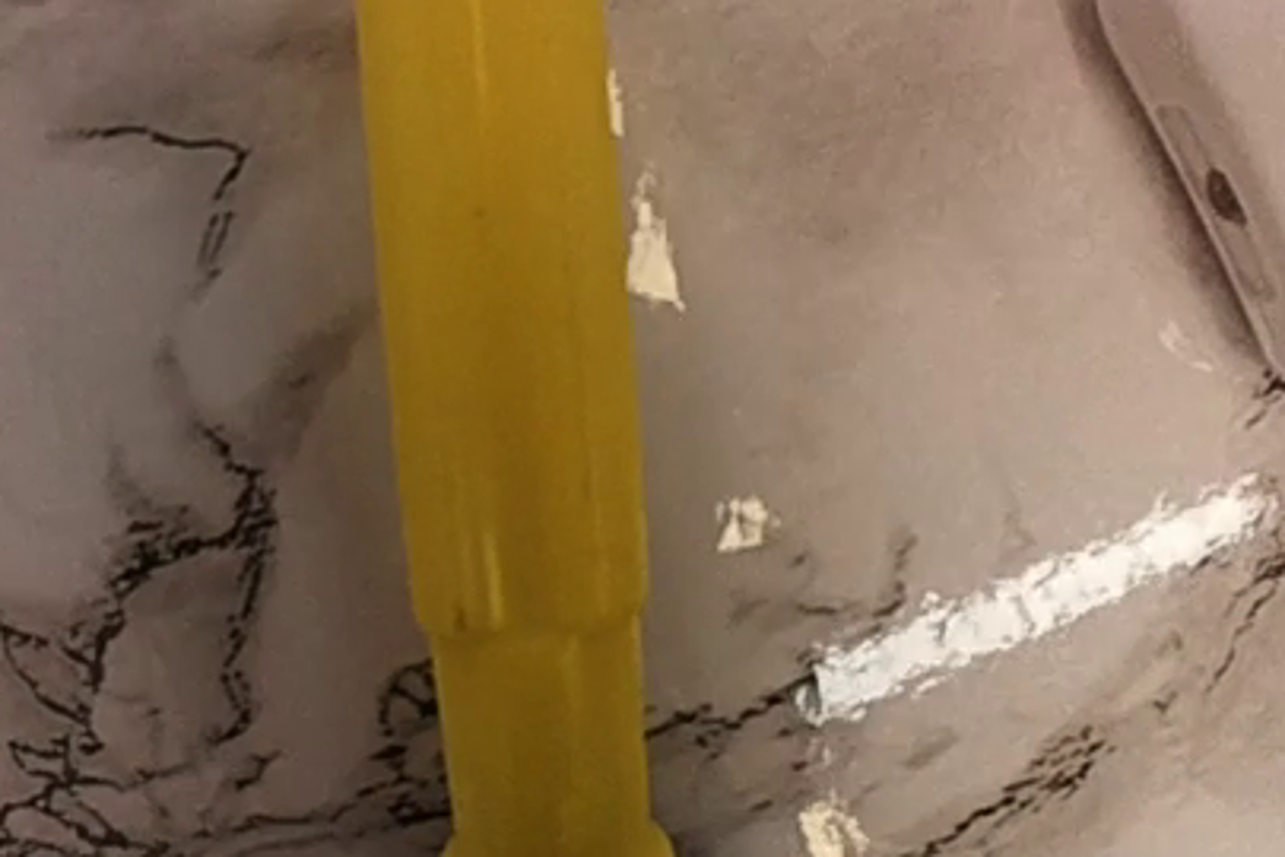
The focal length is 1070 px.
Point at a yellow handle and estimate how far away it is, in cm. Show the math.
Position in the image: (480, 7)
Endpoints: (396, 401), (633, 380)
Size in the image = √((633 − 396)² + (401 − 380)²) = 238 px
Real size ≈ 1.6 cm
Depth = focal length × real size ÷ size in the image = 1070 × 1.6 ÷ 238 = 7.2 cm
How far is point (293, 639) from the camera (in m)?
0.090
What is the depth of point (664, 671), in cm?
9.1
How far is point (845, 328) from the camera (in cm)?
8.5
